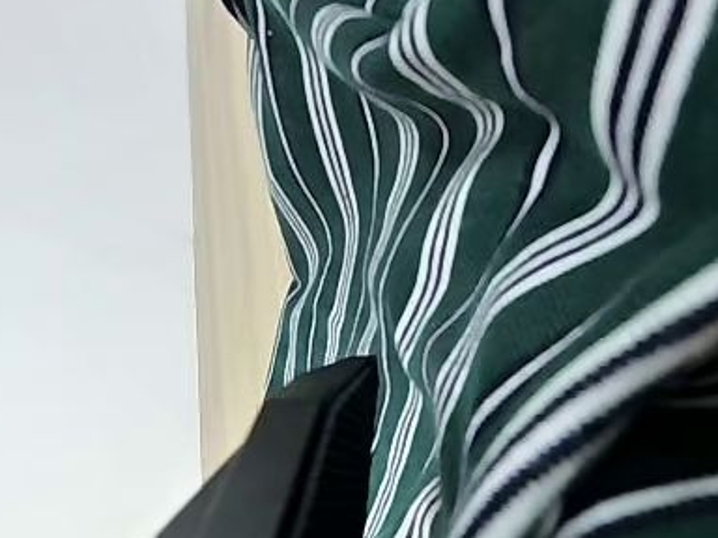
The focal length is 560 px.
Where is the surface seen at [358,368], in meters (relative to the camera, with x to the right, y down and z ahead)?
(0.000, 0.015, 0.082)

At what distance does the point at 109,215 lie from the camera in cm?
79.0

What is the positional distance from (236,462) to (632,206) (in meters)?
0.065

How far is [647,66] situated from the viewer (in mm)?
79

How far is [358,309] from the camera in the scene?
7.00 inches

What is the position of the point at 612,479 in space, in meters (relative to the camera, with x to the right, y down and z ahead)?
(0.028, 0.024, 0.059)

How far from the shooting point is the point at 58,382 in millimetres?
688

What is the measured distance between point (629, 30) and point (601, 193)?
0.075ft

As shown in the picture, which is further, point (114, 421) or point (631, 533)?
point (114, 421)

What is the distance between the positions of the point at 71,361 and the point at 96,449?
11.0cm

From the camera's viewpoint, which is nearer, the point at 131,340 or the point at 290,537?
the point at 290,537

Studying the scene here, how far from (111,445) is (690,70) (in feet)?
2.331

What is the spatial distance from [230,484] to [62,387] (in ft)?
2.315

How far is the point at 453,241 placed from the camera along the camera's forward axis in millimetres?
121

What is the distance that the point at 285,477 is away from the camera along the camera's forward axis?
6.4cm

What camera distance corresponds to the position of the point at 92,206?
789 millimetres

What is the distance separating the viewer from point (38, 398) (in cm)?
67.3

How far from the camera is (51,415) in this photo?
668 millimetres

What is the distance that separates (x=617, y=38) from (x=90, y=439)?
27.90 inches

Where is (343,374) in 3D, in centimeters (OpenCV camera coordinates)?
(-0.2, 1.5, 8.1)
